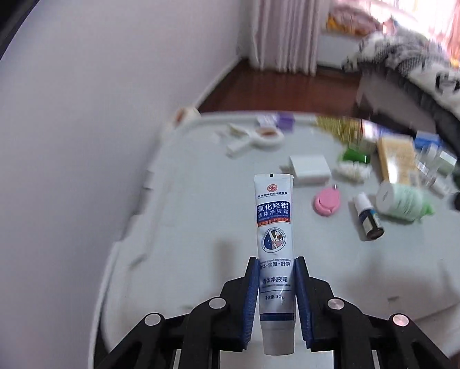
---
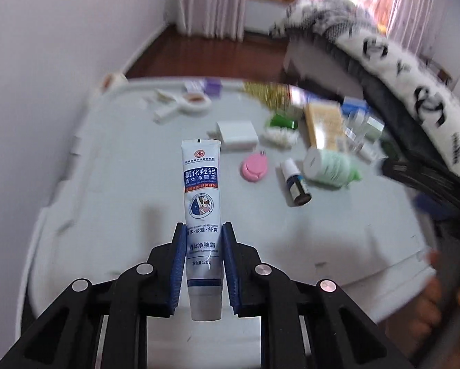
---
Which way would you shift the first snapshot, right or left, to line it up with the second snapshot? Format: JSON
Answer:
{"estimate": "left"}
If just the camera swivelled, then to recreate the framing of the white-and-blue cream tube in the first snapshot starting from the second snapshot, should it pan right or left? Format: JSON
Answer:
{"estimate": "left"}
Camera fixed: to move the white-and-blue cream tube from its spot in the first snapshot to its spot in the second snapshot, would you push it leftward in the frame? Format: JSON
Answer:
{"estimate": "yes"}
